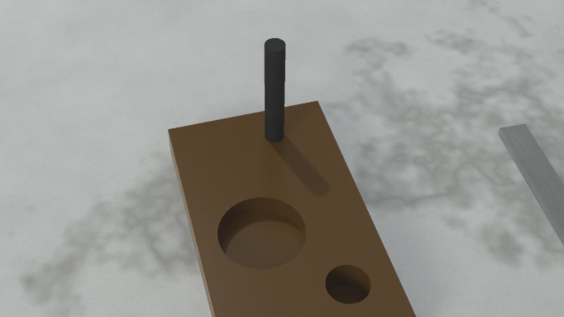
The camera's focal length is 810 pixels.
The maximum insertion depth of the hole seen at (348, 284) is 0.011 m.
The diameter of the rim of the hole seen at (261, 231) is 0.028 m.
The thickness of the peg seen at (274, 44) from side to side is 0.007 m.
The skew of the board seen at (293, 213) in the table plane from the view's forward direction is 17 degrees.
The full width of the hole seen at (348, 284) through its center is 0.014 m.
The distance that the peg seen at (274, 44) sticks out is 0.042 m.
